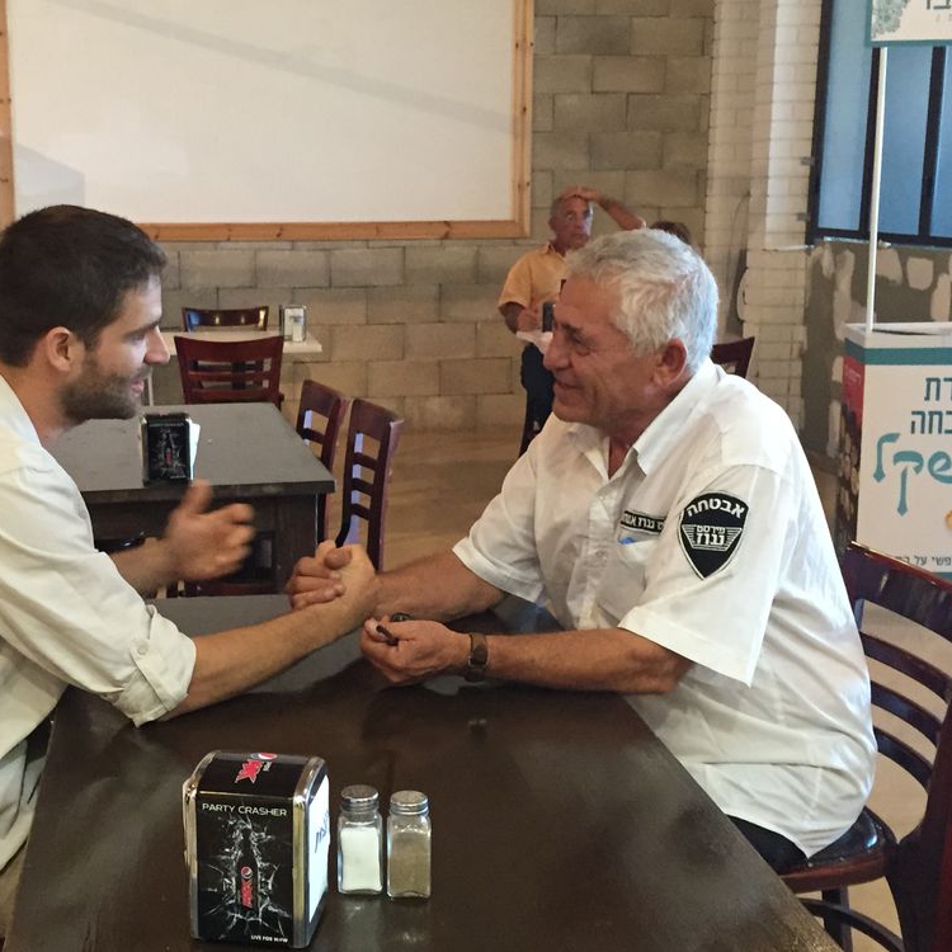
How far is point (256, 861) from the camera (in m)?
1.24
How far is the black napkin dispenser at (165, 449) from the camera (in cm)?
320.9
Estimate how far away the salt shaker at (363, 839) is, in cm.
133.0
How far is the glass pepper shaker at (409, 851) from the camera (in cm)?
131.8
